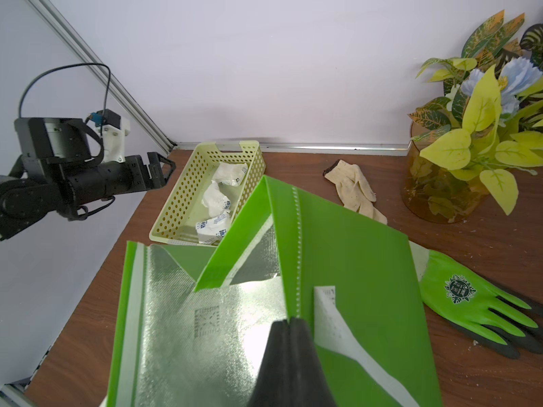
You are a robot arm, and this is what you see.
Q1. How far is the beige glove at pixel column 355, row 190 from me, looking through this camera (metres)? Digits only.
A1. 0.527

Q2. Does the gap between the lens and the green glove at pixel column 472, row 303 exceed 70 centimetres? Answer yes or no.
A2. no

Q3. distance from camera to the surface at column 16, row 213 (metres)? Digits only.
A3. 0.299

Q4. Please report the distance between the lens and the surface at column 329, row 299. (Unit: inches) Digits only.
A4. 4.6

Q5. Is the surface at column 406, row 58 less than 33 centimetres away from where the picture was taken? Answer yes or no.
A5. no

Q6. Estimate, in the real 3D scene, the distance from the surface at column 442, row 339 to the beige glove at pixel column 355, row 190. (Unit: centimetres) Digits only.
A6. 29.7

